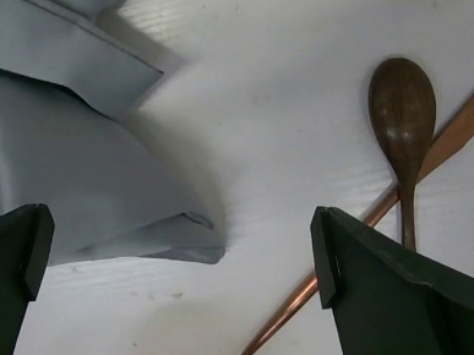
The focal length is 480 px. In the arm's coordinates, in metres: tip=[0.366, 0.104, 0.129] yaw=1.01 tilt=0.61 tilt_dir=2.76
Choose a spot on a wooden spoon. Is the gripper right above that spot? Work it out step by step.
Wooden spoon: pixel (401, 100)
Going straight down, the gripper lands at: (215, 134)
Offset right in the picture ~ 0.091 m
Offset up in the picture ~ 0.022 m
Picture right, in the arm's axes = (cos(yaw), sin(yaw)) = (cos(1.01), sin(1.01)) = (0.532, 0.847)
Picture up, in the arm's axes = (-sin(yaw), cos(yaw)) = (-0.847, 0.532)
Move = offset right * picture right + offset up * picture up = 0.091 * (0.532, 0.847) + 0.022 * (-0.847, 0.532) = (0.030, 0.089) m
Target = tip + move = (0.366, 0.104) + (0.030, 0.089) = (0.396, 0.193) m
Distance to move = sqrt(0.030**2 + 0.089**2) = 0.094 m
Lined up (within 0.02 m)? 0.094 >= 0.02, so no
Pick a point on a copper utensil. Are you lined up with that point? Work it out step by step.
Copper utensil: pixel (466, 123)
Going straight down, the gripper lands at: (215, 134)
Offset right in the picture ~ 0.127 m
Offset up in the picture ~ 0.010 m
Picture right, in the arm's axes = (cos(yaw), sin(yaw)) = (cos(1.01), sin(1.01)) = (0.532, 0.847)
Picture up, in the arm's axes = (-sin(yaw), cos(yaw)) = (-0.847, 0.532)
Move = offset right * picture right + offset up * picture up = 0.127 * (0.532, 0.847) + 0.010 * (-0.847, 0.532) = (0.059, 0.113) m
Target = tip + move = (0.366, 0.104) + (0.059, 0.113) = (0.425, 0.217) m
Distance to move = sqrt(0.059**2 + 0.113**2) = 0.127 m
Lined up (within 0.02 m)? 0.127 >= 0.02, so no
